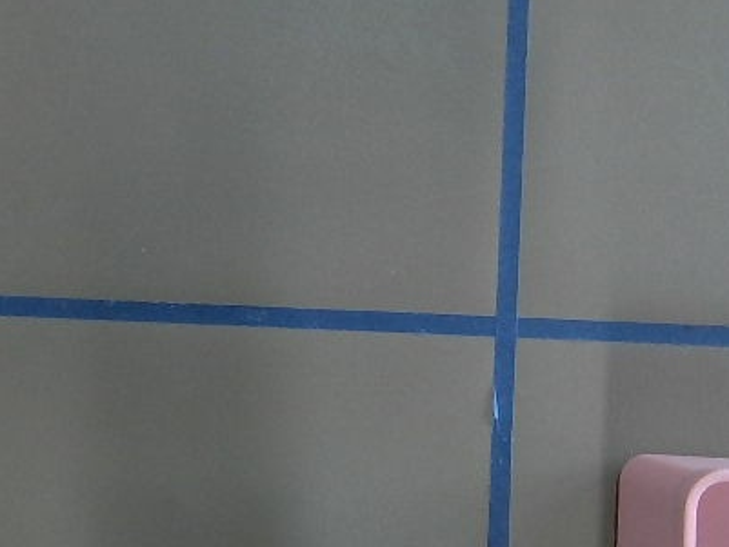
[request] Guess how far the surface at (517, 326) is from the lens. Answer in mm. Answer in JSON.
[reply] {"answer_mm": 410}
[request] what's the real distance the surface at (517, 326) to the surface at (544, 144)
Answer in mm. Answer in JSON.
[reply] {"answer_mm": 90}
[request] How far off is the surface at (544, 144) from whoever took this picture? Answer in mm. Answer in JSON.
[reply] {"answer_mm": 416}
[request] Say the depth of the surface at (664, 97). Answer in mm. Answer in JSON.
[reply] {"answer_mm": 418}
